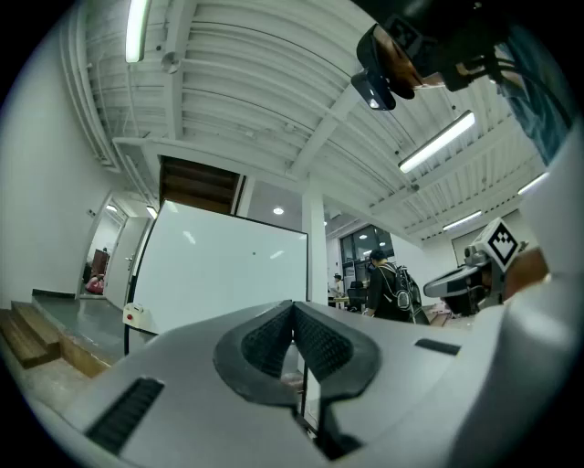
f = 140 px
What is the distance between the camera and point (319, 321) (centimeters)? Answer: 7.3 cm
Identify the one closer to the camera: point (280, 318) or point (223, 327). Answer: point (223, 327)
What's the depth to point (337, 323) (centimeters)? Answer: 6.8 cm
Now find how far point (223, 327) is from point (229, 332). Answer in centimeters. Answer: 0.6 cm
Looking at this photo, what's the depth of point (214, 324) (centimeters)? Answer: 6.4 cm
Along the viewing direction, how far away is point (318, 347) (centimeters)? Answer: 7.2 cm
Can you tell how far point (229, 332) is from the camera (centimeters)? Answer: 5.9 cm
